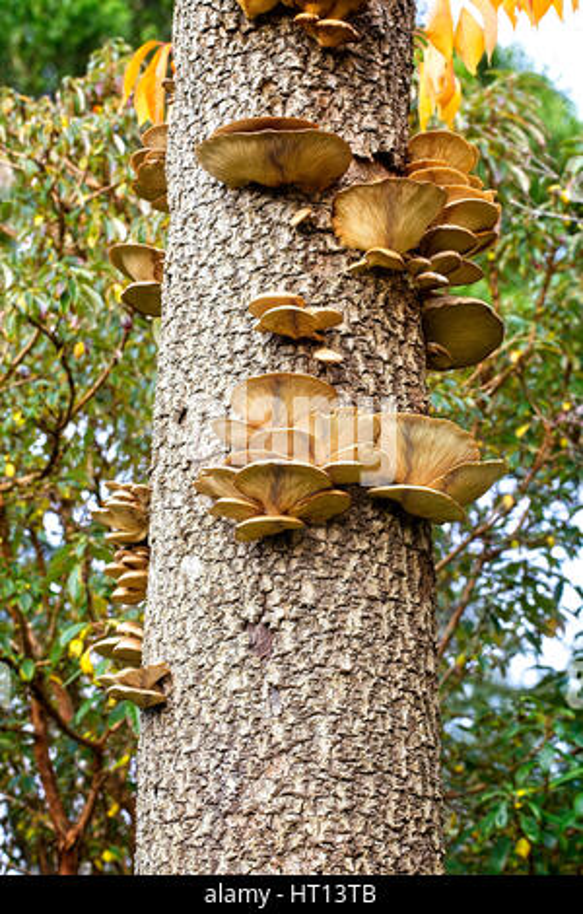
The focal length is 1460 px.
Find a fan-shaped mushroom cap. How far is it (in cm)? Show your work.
Pixel: (274, 154)
Edges: (197, 150), (350, 156)
Size in the image = sqrt((350 - 197)**2 + (156 - 150)**2) = 153 px
Actual size ~ 13.9 cm
Distance from the camera = focal length * actual size / size in the image = 1460 * 13.9 / 153 = 132.6 cm
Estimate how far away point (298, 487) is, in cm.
123.3
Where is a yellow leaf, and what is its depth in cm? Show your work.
Pixel: (469, 39)
Edges: (465, 8), (473, 72)
Size in the image = sqrt((473 - 465)**2 + (72 - 8)**2) = 64 px
Actual size ~ 7.3 cm
Distance from the camera = focal length * actual size / size in the image = 1460 * 7.3 / 64 = 166.5 cm
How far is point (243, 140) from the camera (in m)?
1.30
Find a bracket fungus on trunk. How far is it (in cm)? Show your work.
Pixel: (271, 496)
Edges: (197, 491), (348, 500)
Size in the image = sqrt((348 - 197)**2 + (500 - 491)**2) = 151 px
Actual size ~ 12.9 cm
Distance from the camera = focal length * actual size / size in the image = 1460 * 12.9 / 151 = 124.7 cm
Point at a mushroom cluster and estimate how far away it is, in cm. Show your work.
Pixel: (335, 456)
Edges: (206, 467), (502, 467)
Size in the image = 502 - 206 = 296 px
Actual size ~ 25.4 cm
Distance from the camera = focal length * actual size / size in the image = 1460 * 25.4 / 296 = 125.3 cm
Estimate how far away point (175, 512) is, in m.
1.33
